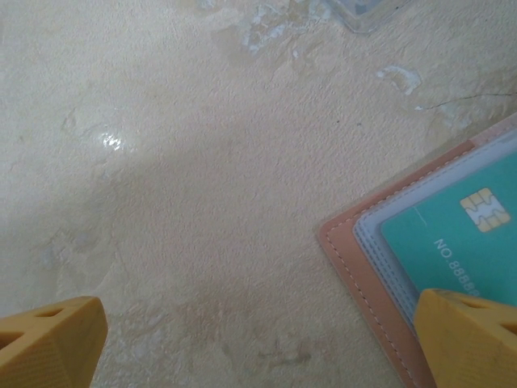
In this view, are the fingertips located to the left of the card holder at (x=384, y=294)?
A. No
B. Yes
B.
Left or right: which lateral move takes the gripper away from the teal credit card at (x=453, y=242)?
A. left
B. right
A.
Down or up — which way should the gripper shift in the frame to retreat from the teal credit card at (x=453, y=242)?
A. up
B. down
B.
